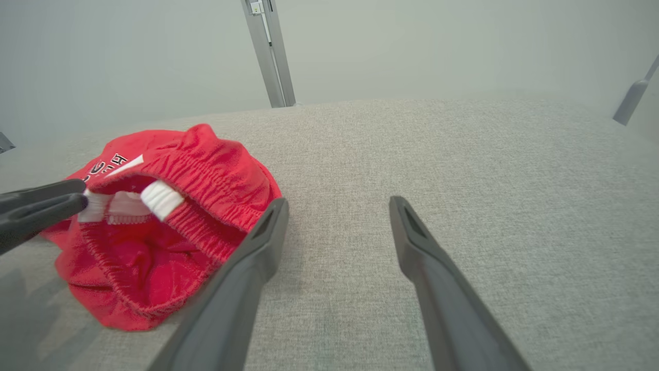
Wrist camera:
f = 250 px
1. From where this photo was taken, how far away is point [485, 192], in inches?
Roughly 8.1 in from the viewpoint.
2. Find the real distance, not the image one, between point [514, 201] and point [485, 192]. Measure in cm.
Around 2.1 cm, point to point.
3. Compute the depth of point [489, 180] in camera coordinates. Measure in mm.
Its depth is about 217 mm.
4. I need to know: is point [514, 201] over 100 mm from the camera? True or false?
true
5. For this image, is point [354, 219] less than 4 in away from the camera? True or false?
false
